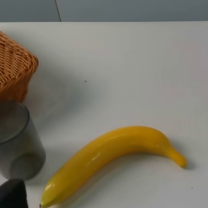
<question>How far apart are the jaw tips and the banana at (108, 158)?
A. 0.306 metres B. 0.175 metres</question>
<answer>A</answer>
